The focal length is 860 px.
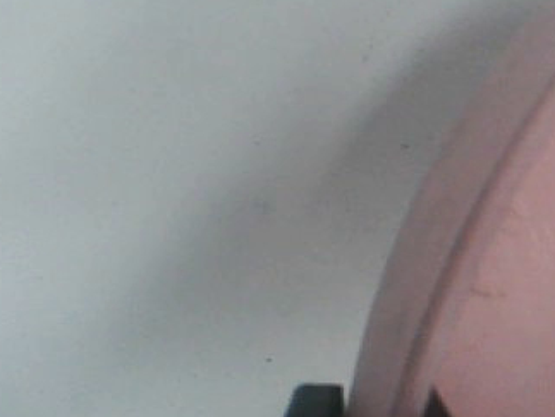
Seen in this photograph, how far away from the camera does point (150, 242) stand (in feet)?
0.742

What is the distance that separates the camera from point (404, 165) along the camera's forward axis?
247mm

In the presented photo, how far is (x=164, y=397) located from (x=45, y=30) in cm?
9.9

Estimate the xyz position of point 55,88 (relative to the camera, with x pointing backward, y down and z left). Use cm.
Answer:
(-21.3, -2.9, 5.3)

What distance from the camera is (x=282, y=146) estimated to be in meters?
0.234

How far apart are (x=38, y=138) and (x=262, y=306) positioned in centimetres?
7.3

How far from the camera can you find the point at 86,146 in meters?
0.217

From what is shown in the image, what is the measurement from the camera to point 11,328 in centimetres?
21.8

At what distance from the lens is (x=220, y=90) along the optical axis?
22.6 cm

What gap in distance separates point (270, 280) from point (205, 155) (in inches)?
1.56

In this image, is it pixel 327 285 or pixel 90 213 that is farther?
pixel 327 285

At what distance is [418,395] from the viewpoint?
0.301ft

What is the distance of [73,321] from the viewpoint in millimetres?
223

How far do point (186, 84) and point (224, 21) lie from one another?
19 millimetres

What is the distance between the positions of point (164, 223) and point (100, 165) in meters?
0.022

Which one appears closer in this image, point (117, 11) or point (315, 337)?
point (117, 11)

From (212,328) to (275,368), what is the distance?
23 millimetres

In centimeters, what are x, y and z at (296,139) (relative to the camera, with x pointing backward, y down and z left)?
(-23.5, -1.9, -0.5)

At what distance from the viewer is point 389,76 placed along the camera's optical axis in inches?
9.51

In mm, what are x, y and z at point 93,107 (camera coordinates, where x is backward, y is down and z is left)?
(-217, -25, 45)

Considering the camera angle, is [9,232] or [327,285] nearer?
[9,232]
